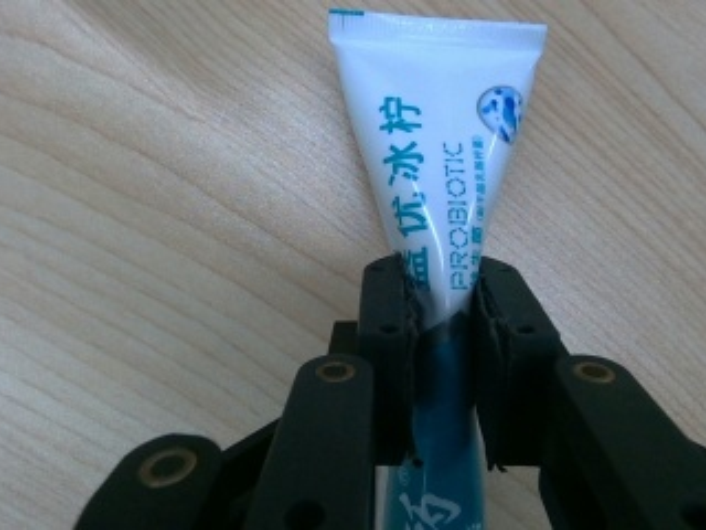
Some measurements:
The point at (541, 217) and the toothpaste tube at pixel (448, 142) are 4.7cm apart.
The toothpaste tube at pixel (448, 142) is at a depth of 8.6cm.
The distance from the camera to the point at (248, 327) comes out to 12.1cm.
Comparing the point at (526, 429) with the point at (543, 164), the nearer to the camera is the point at (526, 429).
As the crow flies, the point at (212, 199) to the point at (34, 263) is 4.5cm.
The point at (623, 235) has a depth from the camera of 11.9cm.
distance from the point at (543, 164) to the point at (623, 235) is roughly 2.8cm
The Euclidean distance from the point at (526, 429) to the point at (248, 327) measures 7.1cm.
